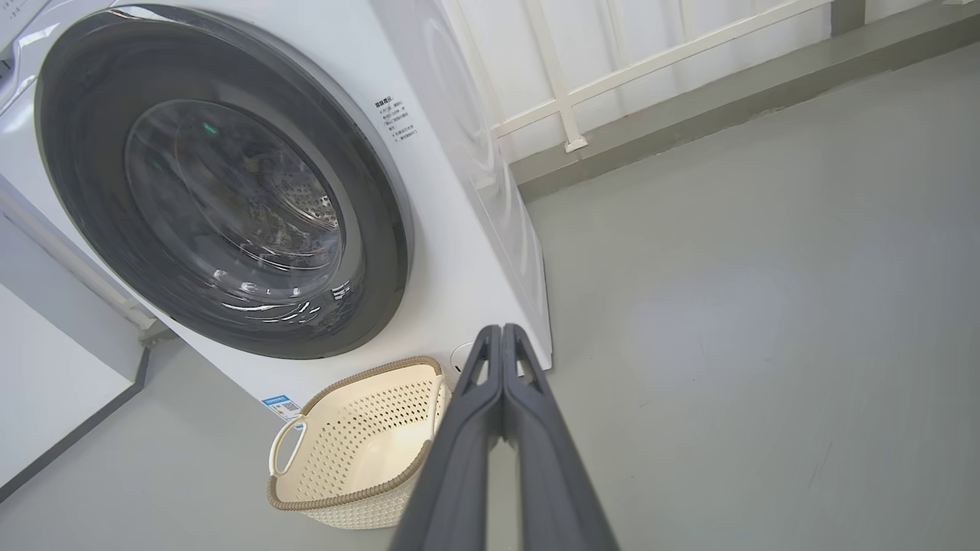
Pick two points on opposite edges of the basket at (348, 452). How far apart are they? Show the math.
Physical size ≈ 23.0 cm
Opposite edges: (322, 521), (381, 366)
Size in pixels = √((381 − 322)² + (521 − 366)²) = 166 px
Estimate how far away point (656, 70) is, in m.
1.027
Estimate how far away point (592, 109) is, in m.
1.140
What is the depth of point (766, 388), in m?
0.459
